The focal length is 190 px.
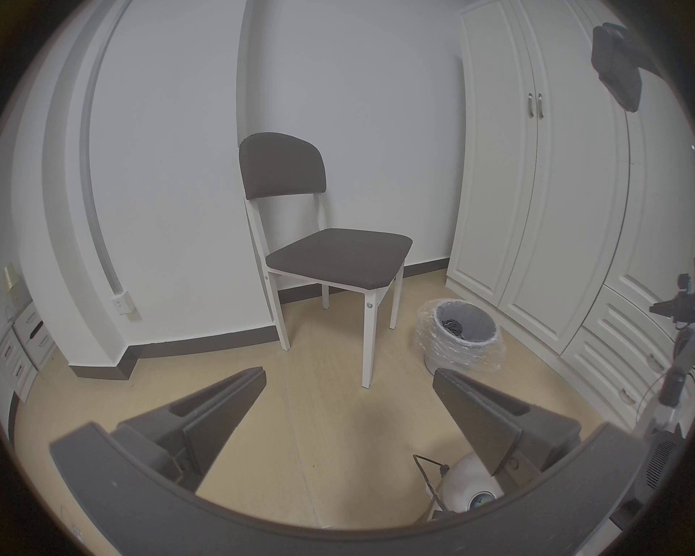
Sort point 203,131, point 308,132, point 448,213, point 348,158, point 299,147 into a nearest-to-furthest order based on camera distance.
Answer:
1. point 203,131
2. point 299,147
3. point 308,132
4. point 348,158
5. point 448,213

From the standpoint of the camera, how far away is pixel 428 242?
1.215 m

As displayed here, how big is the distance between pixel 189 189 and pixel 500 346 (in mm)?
1085

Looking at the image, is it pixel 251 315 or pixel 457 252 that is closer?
pixel 251 315

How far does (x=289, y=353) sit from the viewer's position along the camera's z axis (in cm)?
73.4

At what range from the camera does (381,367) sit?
667 millimetres

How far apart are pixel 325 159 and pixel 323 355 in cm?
87.7

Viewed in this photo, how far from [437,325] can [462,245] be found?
2.187 feet

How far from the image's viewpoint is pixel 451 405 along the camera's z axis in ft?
0.234

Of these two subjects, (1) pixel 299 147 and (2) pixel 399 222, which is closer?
(1) pixel 299 147

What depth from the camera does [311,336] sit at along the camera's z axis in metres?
0.821

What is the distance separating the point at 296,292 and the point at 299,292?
0.021 metres

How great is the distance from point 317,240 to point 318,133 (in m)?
0.534

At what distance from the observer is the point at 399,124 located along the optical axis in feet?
2.585

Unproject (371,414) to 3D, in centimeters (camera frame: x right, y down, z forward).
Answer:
(7.8, 43.8, 50.9)

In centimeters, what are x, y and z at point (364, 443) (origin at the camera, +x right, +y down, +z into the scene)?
(4.9, 48.3, 42.7)

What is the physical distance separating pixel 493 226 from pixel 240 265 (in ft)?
3.682

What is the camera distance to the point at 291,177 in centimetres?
54.7

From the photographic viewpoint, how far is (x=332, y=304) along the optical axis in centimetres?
103.4

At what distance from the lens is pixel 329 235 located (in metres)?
0.680

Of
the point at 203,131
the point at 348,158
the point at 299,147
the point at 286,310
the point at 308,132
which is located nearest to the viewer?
the point at 203,131

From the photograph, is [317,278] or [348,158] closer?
[317,278]

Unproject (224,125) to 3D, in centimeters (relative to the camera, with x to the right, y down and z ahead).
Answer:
(-36.3, -45.0, 38.6)
